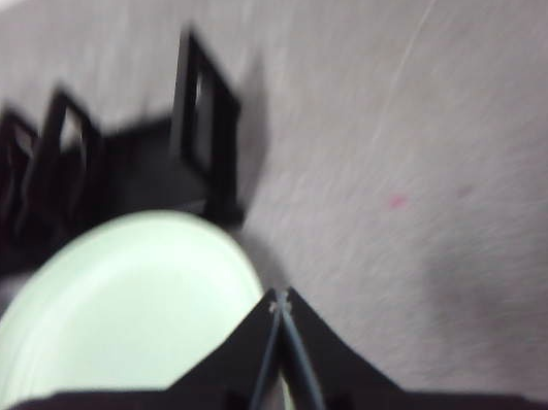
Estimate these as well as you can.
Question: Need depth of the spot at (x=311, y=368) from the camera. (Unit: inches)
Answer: about 3.4 in

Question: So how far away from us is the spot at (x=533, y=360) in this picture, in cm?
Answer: about 21.0 cm

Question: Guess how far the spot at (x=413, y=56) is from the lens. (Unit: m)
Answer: about 0.331 m

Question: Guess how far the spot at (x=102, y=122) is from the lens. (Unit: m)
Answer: about 0.439 m

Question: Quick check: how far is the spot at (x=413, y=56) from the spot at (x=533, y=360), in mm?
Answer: about 215 mm

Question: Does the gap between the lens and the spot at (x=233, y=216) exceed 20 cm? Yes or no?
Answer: yes

